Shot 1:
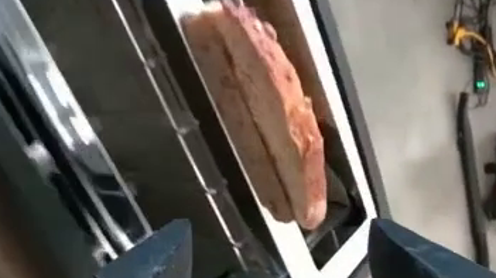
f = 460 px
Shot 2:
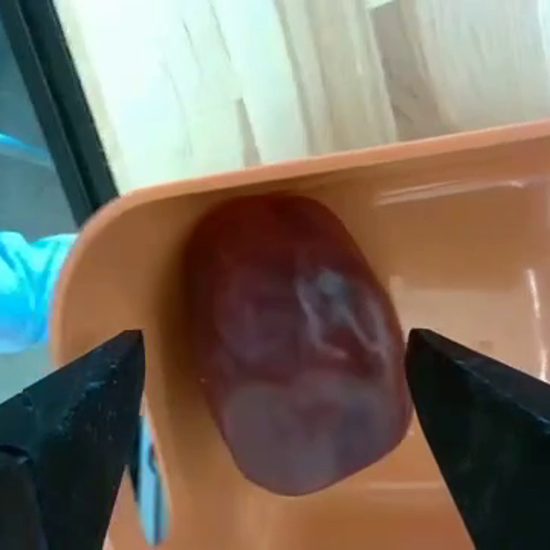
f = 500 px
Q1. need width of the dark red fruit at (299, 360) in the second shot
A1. 5.3 centimeters

